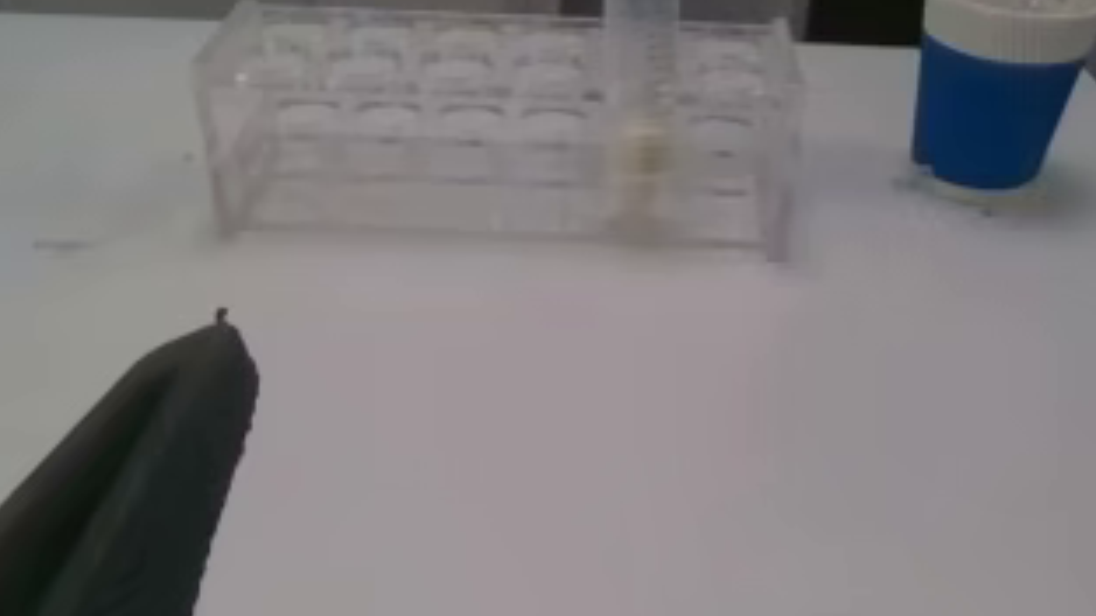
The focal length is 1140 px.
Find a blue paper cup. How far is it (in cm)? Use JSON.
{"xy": [999, 57], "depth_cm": 47.1}
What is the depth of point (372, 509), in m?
0.355
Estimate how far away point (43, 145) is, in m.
0.540
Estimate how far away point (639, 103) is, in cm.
45.6
